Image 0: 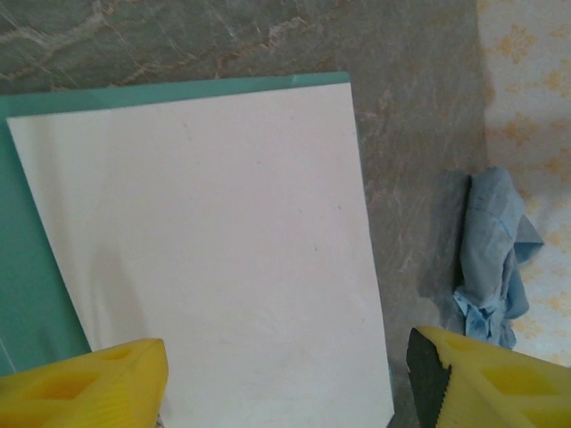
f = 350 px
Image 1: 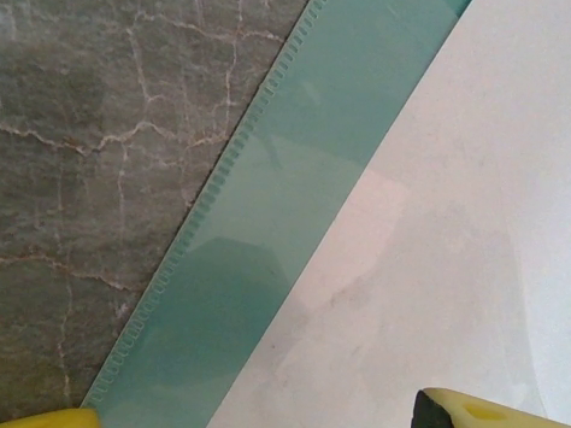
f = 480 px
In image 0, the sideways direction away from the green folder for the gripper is right.
